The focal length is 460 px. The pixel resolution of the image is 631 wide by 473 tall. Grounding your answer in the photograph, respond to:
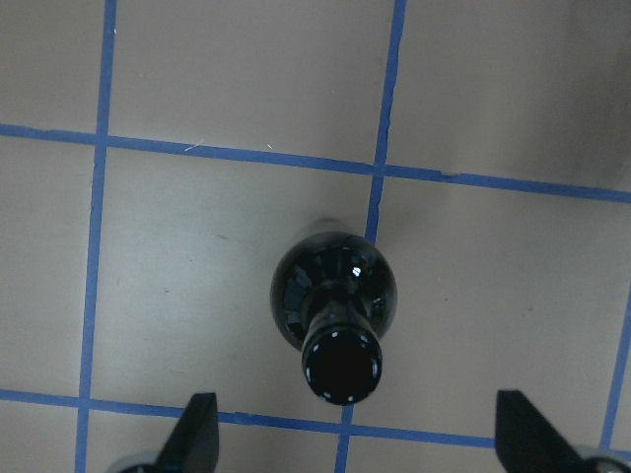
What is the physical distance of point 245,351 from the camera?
414 millimetres

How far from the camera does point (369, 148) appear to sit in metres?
0.395

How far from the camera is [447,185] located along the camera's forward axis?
15.72 inches

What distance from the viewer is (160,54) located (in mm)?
386

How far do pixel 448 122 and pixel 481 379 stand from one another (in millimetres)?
235

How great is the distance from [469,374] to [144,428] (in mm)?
304

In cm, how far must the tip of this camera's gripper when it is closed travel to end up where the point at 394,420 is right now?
29.1

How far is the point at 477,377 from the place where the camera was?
0.418m

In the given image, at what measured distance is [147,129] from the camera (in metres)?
0.392

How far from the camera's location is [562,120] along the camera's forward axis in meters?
0.394

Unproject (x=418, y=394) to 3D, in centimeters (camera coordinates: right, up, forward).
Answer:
(9.1, -14.6, 41.9)

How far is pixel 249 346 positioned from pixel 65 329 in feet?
0.547

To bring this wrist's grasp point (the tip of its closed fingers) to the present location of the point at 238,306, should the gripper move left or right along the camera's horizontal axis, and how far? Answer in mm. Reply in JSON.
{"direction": "left", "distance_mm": 85}

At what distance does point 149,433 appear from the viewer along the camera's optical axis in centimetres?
42.1

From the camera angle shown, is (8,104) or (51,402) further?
(51,402)

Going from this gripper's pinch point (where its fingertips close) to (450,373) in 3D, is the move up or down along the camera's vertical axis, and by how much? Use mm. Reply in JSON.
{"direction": "down", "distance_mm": 68}

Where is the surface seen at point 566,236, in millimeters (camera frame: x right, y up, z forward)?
(219, -1, 405)

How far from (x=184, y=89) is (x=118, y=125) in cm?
6.5

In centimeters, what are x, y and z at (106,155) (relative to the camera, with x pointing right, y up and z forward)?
(-18.4, 7.0, 39.4)

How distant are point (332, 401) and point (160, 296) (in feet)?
0.945

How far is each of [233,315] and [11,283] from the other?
200 mm

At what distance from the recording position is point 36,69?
0.386 m

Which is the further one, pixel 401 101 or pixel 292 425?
pixel 292 425

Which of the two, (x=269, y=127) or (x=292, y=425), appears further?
(x=292, y=425)

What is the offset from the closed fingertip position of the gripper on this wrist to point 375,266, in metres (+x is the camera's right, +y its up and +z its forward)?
(0.018, 0.042, 0.085)
